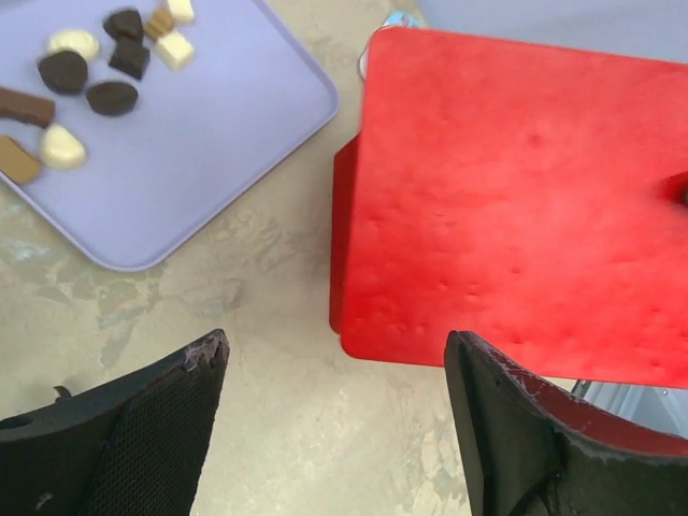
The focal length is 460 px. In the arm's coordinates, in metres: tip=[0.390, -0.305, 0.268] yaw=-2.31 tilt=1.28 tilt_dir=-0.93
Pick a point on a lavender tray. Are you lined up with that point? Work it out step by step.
Lavender tray: at (225, 115)
Where the gripper would land if lowered vertically: (177, 404)
Error right in the image: about 0.000 m
Error up in the image: about 0.256 m
Image right, in the arm's axes = (cos(yaw), sin(yaw)) = (cos(-2.31), sin(-2.31)) = (-0.674, -0.739)
Image up, in the arm's axes = (-sin(yaw), cos(yaw)) = (0.739, -0.674)
Move = error right * image right + error up * image up = 0.000 * (-0.674, -0.739) + 0.256 * (0.739, -0.674) = (0.189, -0.173) m
Target = tip + move = (0.390, -0.305) + (0.189, -0.173) = (0.579, -0.478) m
Distance to move = sqrt(0.189^2 + (-0.173)^2) = 0.256 m
Lined up (within 0.02 m)? 0.256 >= 0.02, so no
